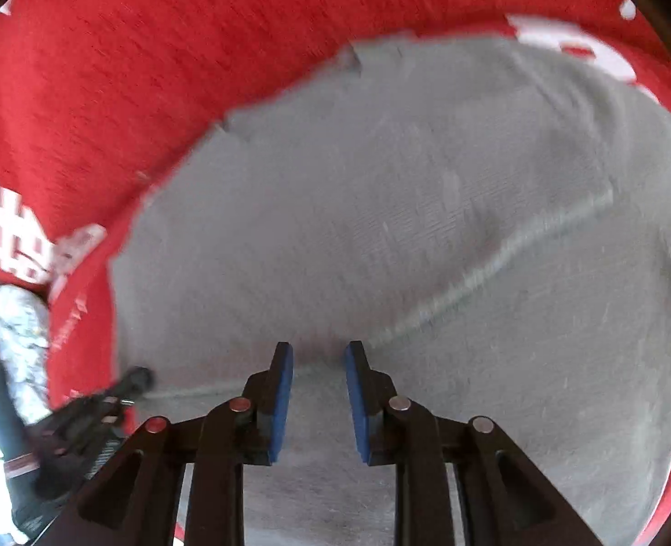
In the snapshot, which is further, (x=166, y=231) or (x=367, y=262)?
(x=166, y=231)

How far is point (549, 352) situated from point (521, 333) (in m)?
0.018

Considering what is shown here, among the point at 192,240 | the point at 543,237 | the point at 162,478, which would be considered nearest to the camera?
the point at 162,478

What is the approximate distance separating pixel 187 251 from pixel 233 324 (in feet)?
0.235

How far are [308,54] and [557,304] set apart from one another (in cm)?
22.3

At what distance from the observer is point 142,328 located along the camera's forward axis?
19.2cm

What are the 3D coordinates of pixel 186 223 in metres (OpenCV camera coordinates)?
(-0.113, -0.039, 0.190)

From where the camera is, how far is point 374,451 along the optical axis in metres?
0.068

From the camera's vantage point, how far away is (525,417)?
94 millimetres

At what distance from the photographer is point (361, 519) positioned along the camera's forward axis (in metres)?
0.108

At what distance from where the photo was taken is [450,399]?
11.0cm

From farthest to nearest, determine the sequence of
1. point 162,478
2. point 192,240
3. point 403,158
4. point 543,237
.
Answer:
point 192,240 > point 403,158 > point 543,237 > point 162,478

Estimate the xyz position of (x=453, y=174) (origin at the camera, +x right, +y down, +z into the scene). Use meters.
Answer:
(0.057, -0.047, 0.120)

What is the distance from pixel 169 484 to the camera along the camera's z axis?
4.9 cm

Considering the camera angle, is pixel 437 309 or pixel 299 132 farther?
pixel 299 132

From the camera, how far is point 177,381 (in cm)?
16.7

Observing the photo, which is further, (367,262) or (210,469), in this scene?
(367,262)

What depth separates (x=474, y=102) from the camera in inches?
4.59

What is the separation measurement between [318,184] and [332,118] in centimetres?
4.5

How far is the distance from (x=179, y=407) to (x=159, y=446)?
0.437ft

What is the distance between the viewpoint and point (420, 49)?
0.129 meters

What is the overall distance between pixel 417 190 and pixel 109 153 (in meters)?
0.261

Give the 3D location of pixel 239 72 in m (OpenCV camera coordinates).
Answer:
(-0.068, -0.150, 0.161)
